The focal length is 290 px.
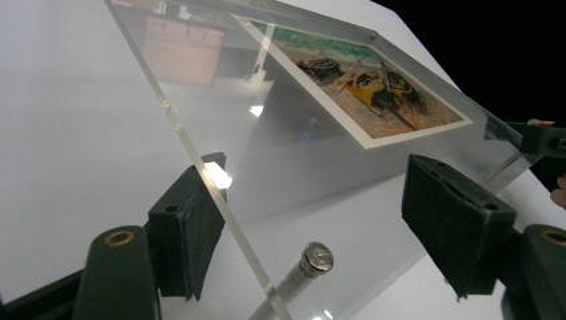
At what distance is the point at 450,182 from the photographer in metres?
0.08

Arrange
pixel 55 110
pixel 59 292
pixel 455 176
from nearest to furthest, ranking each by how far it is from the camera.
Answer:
pixel 59 292 < pixel 455 176 < pixel 55 110

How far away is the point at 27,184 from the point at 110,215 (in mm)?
30

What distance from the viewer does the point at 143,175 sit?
0.13m

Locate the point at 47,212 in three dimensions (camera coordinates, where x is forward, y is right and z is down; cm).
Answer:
(10.5, -8.6, 2.0)

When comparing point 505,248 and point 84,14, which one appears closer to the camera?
point 505,248

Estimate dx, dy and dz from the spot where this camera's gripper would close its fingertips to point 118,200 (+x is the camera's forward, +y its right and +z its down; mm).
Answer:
(7, -79, 10)

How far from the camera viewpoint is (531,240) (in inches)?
2.56

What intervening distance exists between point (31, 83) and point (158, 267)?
0.400 feet

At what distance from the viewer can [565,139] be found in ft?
0.73

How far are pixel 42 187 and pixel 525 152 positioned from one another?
31.8 cm

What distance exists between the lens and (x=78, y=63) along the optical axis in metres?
0.15

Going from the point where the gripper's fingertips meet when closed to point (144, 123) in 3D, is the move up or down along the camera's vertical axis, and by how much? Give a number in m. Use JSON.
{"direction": "up", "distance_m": 0.025}

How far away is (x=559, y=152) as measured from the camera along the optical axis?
226 millimetres

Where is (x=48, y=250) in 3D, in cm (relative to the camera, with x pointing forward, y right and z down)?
(9.9, -8.1, 3.1)

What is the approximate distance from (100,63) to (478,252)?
185mm

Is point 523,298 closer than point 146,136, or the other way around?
point 523,298

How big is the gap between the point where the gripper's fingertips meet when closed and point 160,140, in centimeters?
8.1

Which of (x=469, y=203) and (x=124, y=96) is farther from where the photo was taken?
(x=124, y=96)

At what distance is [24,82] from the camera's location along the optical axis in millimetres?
129

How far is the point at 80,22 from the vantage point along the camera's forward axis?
16.6 cm

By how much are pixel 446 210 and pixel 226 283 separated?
92 millimetres

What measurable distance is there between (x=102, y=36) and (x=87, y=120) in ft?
0.21

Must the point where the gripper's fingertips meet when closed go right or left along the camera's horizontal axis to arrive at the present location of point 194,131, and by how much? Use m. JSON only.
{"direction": "left", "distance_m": 0.038}

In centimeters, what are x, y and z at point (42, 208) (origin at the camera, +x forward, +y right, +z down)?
(10.5, -8.8, 1.8)

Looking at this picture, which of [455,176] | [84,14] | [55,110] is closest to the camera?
[455,176]

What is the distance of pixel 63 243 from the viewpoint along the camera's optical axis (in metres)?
0.10
